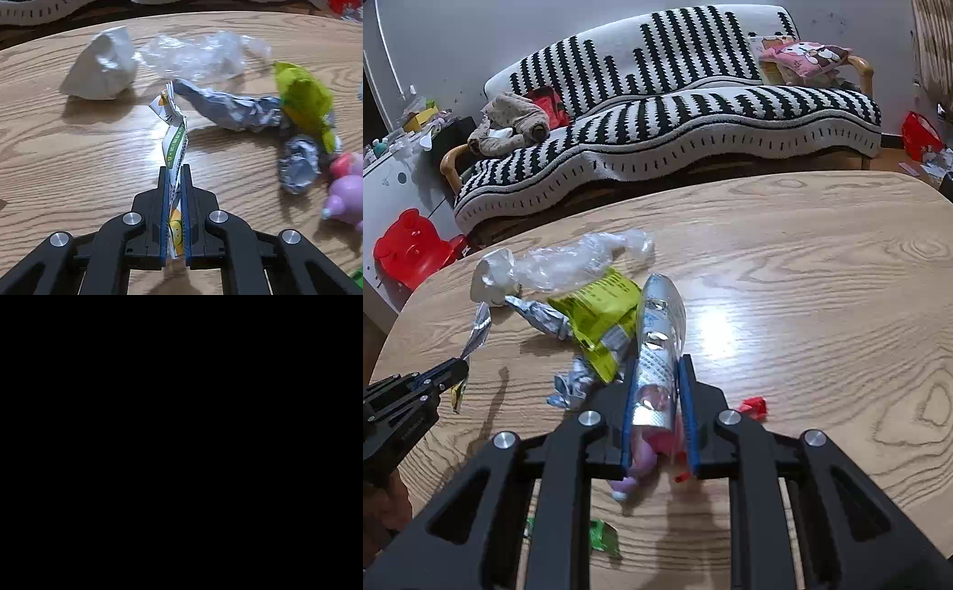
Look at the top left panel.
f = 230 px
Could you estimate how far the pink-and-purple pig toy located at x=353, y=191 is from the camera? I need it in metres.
0.151 metres
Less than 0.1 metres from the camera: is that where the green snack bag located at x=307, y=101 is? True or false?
false
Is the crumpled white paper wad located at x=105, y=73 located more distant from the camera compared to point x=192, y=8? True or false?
false
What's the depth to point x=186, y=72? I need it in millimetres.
223 millimetres
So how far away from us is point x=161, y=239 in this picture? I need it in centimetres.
7.3 centimetres
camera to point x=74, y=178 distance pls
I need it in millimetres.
187 millimetres
